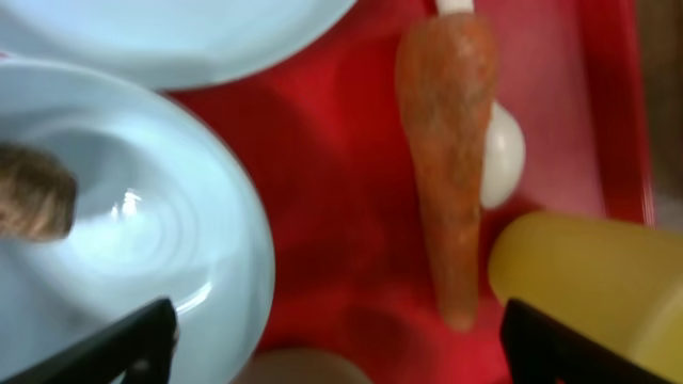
Question: If this image were displayed mirrored, would the carrot @ [446, 58] show up on the right or left half?
Answer: Left.

Question: Assuming x increases rightward, does the plate @ [178, 44] have a larger x-coordinate than the image's centre pixel?
Answer: No.

